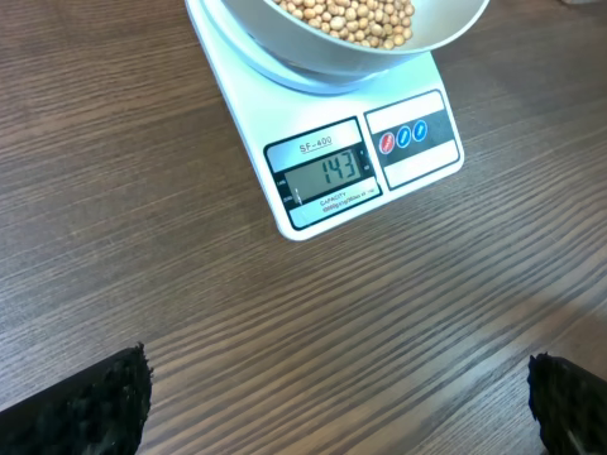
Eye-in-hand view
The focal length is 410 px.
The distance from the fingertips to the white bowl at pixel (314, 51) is 15.4 cm.
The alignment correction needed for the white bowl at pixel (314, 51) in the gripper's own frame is 1.6 cm left and 6.2 cm up.
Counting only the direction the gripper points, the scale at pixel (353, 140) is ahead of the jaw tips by 19.5 cm.
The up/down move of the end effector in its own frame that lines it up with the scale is 0.6 cm up.
